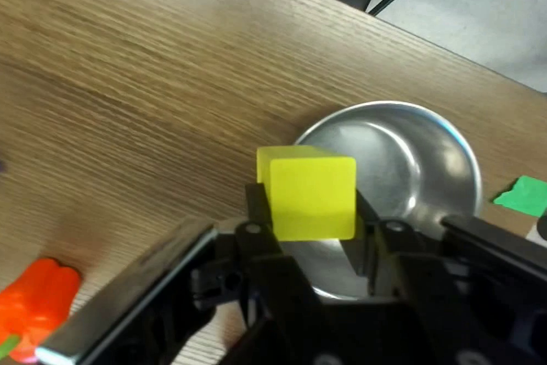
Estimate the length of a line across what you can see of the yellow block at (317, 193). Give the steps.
True size ≈ 3.2 cm
Edges: (266, 193), (355, 193)
Apparent size = 355 − 266 = 89 px
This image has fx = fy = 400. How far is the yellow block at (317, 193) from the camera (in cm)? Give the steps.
Distance = focal length × true size / apparent size = 400 × 3.2 / 89 = 14.4 cm
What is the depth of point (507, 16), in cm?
99.9
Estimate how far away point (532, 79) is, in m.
1.035
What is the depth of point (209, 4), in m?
0.242
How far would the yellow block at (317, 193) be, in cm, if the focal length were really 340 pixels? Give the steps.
Distance = focal length × true size / apparent size = 340 × 3.2 / 89 = 12.2 cm
